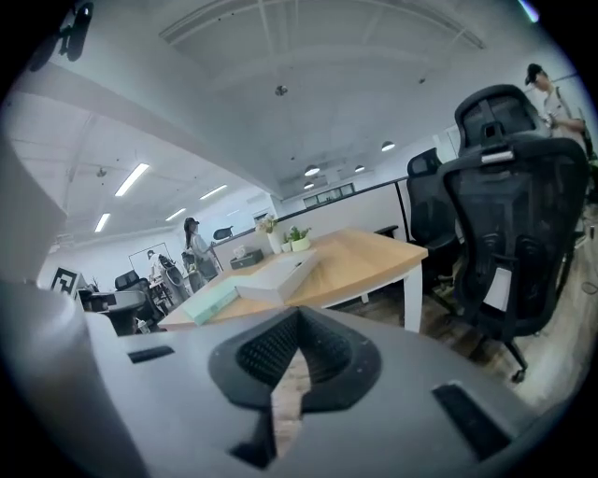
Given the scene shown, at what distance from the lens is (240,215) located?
5319 mm

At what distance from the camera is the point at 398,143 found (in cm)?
414.2

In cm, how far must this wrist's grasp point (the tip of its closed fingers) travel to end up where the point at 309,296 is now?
31.4

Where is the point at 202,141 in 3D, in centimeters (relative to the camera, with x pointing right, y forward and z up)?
(-109.7, 123.3, 107.9)

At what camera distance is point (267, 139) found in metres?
3.459

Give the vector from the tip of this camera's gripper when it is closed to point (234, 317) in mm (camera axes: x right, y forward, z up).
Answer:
(-207, 297, -217)

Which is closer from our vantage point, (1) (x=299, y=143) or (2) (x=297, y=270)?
(2) (x=297, y=270)

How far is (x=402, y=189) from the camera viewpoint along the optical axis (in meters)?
1.072

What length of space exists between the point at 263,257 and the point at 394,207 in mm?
1226

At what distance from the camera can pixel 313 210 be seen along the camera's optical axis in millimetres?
1122

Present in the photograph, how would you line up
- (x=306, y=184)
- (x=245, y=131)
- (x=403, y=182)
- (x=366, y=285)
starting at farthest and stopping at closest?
(x=306, y=184), (x=245, y=131), (x=403, y=182), (x=366, y=285)

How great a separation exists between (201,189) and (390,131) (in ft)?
23.397

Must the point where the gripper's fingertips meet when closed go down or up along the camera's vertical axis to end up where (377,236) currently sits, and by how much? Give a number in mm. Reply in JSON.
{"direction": "up", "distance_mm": 51}

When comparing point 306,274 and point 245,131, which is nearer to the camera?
point 306,274

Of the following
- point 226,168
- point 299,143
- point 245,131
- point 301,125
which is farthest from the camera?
point 299,143

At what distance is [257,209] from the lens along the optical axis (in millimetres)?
5313

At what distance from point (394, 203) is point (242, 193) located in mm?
5274

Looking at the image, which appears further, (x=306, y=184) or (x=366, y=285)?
(x=306, y=184)

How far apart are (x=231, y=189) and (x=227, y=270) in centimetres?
494.5

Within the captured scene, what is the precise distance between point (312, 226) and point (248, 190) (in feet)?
15.804

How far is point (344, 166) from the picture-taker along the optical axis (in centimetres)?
629.3

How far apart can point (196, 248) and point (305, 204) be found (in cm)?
586.8

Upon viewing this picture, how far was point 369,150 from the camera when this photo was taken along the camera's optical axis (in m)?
5.213

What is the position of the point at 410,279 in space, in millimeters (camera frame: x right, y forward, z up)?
(384, 400, -149)

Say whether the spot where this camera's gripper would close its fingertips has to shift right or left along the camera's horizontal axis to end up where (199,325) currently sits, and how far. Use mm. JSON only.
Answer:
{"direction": "left", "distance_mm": 347}

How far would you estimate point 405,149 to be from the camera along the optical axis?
13.719 feet

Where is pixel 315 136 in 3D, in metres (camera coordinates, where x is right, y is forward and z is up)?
(0.519, 3.928, 3.174)
